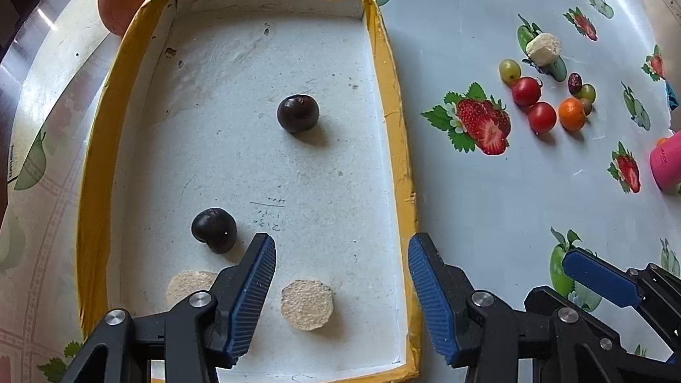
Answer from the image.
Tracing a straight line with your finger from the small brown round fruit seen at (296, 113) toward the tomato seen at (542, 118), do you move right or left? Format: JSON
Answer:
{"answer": "right"}
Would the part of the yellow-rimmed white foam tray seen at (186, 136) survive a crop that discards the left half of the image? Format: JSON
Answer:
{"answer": "no"}
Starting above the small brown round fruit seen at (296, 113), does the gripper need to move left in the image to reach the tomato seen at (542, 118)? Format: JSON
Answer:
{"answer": "no"}
